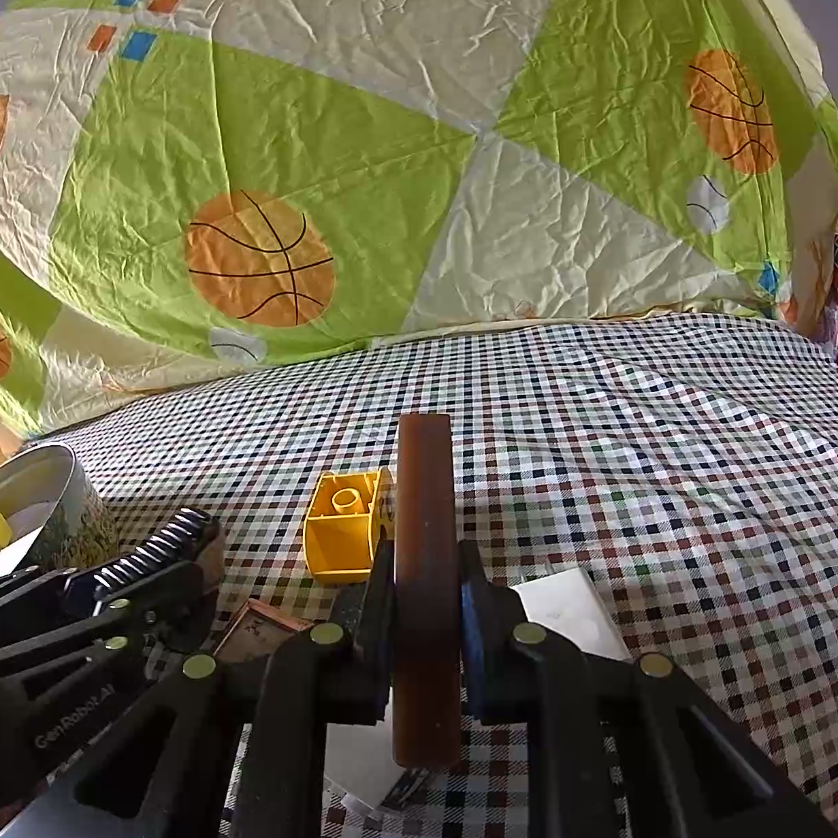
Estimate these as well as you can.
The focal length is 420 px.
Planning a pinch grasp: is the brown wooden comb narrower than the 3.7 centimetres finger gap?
yes

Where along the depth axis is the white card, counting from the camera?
about 14.0 centimetres

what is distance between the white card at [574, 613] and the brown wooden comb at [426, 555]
about 7.5 centimetres

